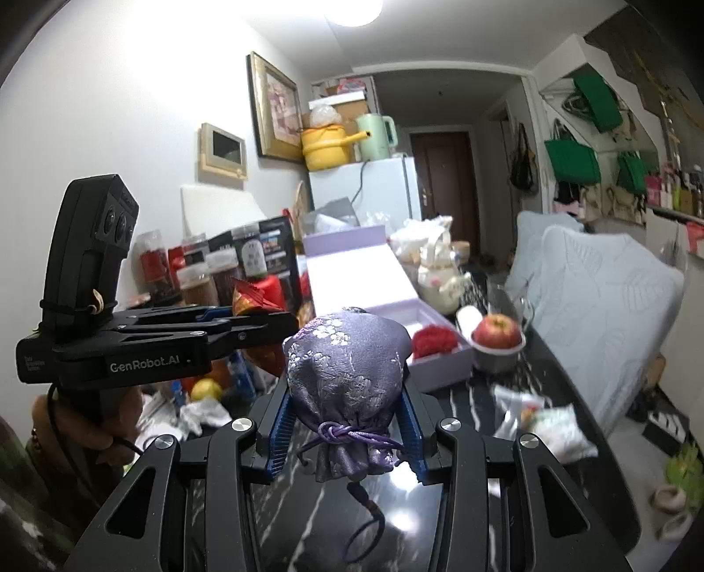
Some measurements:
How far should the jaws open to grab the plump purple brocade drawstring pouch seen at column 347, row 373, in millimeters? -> 42 mm
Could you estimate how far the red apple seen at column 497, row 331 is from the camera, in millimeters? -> 359 mm
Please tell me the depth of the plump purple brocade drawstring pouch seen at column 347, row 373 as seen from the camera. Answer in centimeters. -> 9.1 cm
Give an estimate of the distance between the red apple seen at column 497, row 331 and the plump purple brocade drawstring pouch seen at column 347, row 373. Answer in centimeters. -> 35.0 cm
